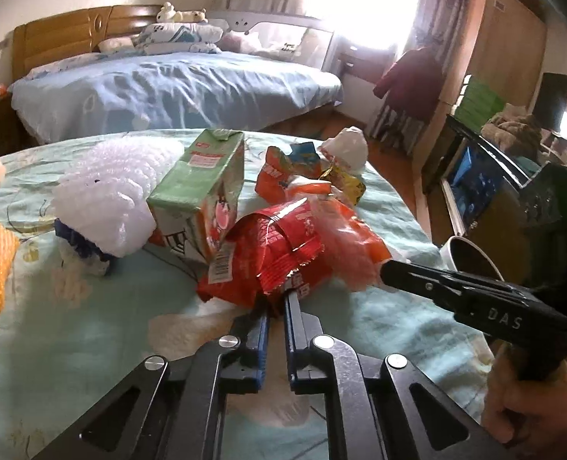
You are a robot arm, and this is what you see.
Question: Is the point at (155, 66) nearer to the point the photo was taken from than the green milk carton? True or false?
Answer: false

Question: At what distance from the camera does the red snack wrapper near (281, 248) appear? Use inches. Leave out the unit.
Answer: 4.7

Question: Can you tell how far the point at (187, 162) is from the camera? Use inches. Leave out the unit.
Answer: 5.2

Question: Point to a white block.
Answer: can't see any white block

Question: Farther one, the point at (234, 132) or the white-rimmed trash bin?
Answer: white-rimmed trash bin

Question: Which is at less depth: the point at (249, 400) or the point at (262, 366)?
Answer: point at (262, 366)

